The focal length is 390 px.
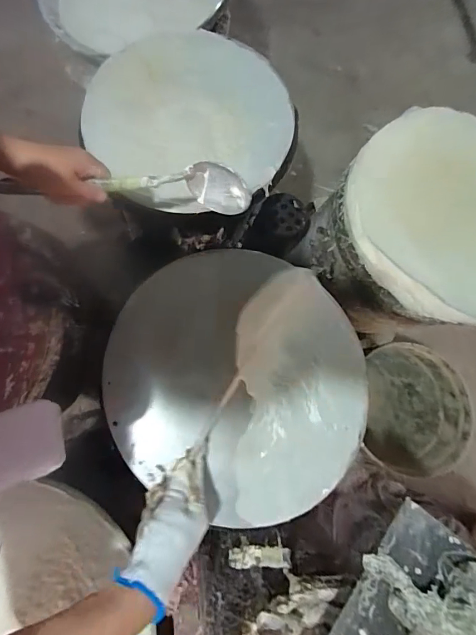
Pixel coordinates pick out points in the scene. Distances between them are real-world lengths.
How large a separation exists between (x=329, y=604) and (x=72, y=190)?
74.7 cm

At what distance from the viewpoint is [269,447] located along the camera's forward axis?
59.8 cm

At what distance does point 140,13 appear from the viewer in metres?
0.902

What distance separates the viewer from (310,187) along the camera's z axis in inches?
62.22

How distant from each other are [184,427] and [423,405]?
859mm

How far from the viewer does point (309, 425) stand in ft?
2.015

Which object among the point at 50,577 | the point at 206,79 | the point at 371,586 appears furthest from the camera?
the point at 206,79

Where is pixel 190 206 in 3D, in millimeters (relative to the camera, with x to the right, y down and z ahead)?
(-88, -198, 646)

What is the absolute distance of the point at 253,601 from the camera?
0.731m

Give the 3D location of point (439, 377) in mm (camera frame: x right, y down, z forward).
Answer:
(490, 133, 1125)

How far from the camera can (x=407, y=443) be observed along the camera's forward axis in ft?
4.113

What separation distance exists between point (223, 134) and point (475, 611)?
747mm

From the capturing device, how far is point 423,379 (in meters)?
1.201

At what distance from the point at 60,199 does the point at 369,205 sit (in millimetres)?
1135

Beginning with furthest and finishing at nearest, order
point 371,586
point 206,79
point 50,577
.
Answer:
point 206,79
point 371,586
point 50,577

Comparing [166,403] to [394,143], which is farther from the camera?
[394,143]

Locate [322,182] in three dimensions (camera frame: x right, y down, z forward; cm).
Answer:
(32.9, -56.5, 159.2)

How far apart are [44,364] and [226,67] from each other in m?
0.624

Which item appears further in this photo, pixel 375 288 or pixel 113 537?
pixel 375 288

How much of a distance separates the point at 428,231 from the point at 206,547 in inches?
34.10

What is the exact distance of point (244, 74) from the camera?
68.7cm

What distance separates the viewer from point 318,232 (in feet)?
2.890
